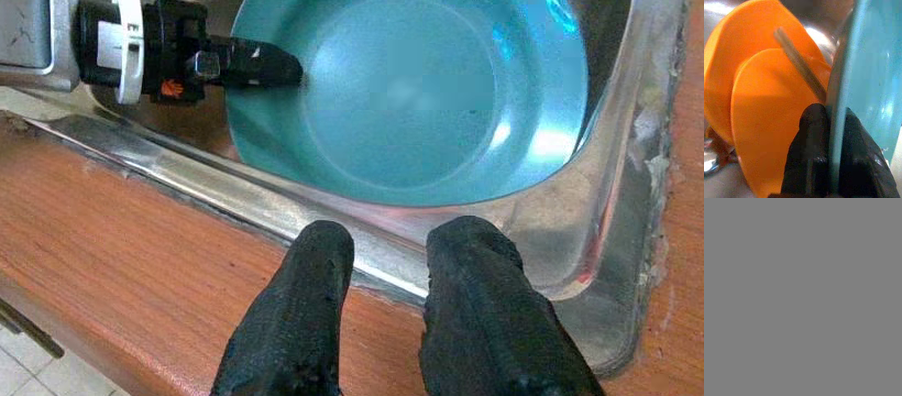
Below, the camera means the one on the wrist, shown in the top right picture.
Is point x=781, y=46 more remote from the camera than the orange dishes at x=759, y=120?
yes

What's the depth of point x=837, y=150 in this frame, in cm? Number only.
6.0

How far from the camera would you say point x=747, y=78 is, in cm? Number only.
18.2

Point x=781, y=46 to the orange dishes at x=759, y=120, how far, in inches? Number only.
4.1

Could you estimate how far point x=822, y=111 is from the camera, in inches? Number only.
3.1

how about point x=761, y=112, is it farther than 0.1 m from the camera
yes

